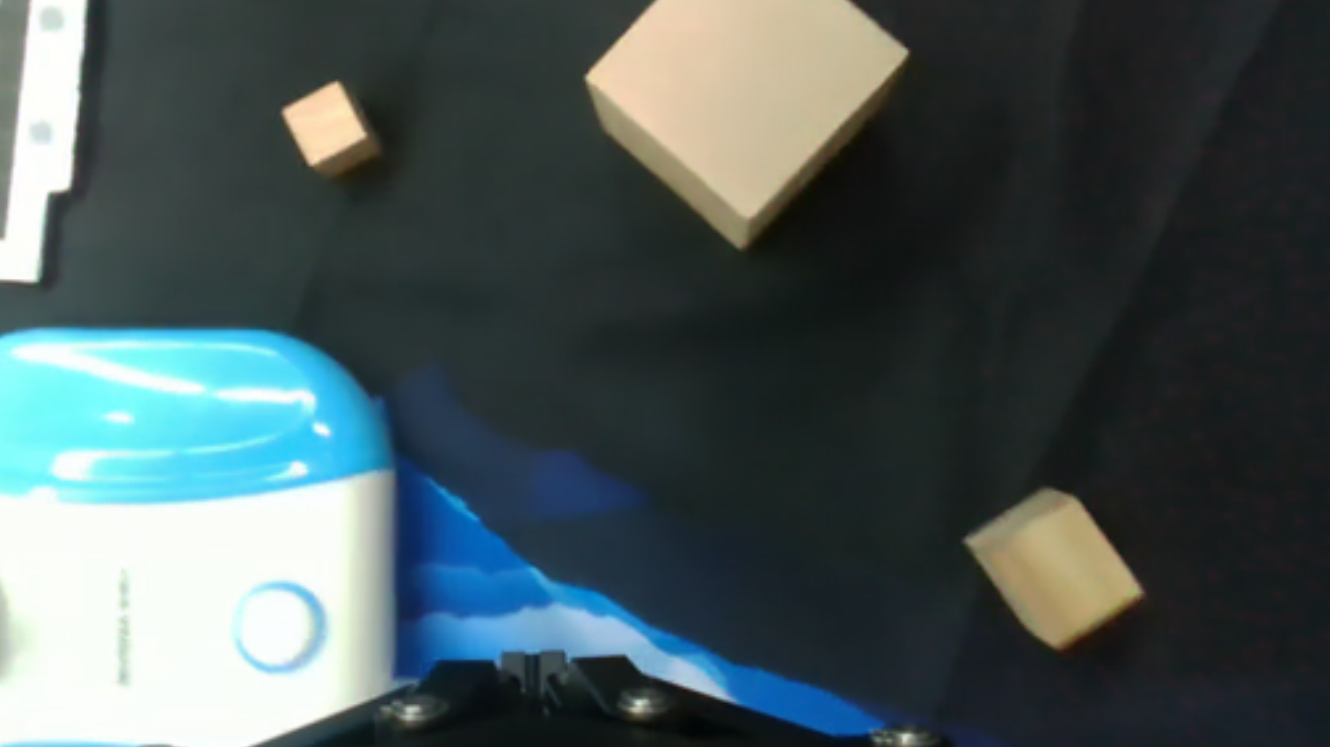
Edge to edge, the button spans 3 centimeters.
